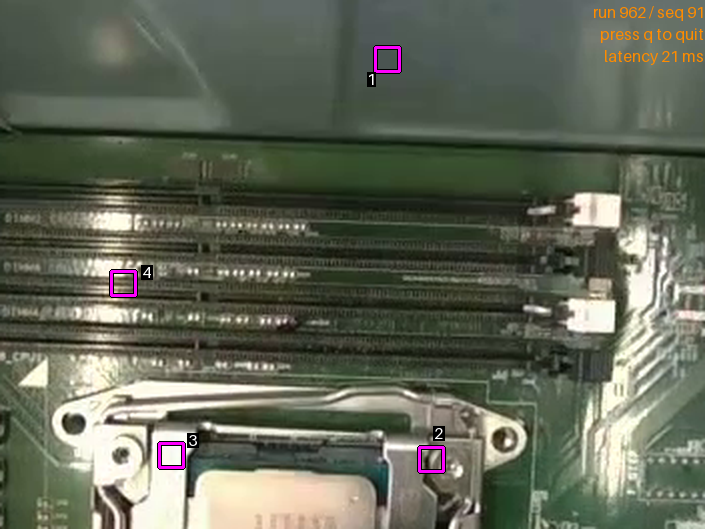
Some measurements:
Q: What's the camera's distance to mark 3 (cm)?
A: About 16.5 cm.
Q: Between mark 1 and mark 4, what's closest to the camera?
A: Mark 1.
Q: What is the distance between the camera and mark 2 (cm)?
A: About 16.8 cm.
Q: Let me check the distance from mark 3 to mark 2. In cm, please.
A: About 5.5 cm.
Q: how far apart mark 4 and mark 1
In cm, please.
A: About 8.9 cm.
